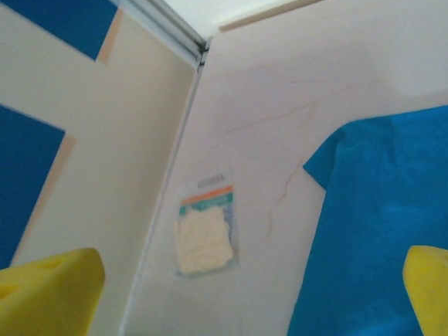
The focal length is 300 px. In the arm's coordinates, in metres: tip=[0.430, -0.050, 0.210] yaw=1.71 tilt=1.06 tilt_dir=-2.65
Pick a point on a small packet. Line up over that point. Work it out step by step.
Small packet: at (204, 229)
Where the gripper would land: (384, 295)
Gap right in the image ≈ -0.182 m
Gap up in the image ≈ 0.079 m
Image right, in the arm's axes = (cos(yaw), sin(yaw)) = (cos(1.71), sin(1.71)) = (-0.139, 0.990)
Image up, in the arm's axes = (-sin(yaw), cos(yaw)) = (-0.990, -0.139)
Move = gap right · image right + gap up · image up = -0.182 · (-0.139, 0.990) + 0.079 · (-0.990, -0.139) = (-0.053, -0.191) m
New position = tip + move = (0.430, -0.050) + (-0.053, -0.191) = (0.377, -0.241) m
Distance to move = √((-0.053)² + (-0.191)²) = 0.198 m
Lined up already (within 0.02 m)? 0.198 ≥ 0.02, so no
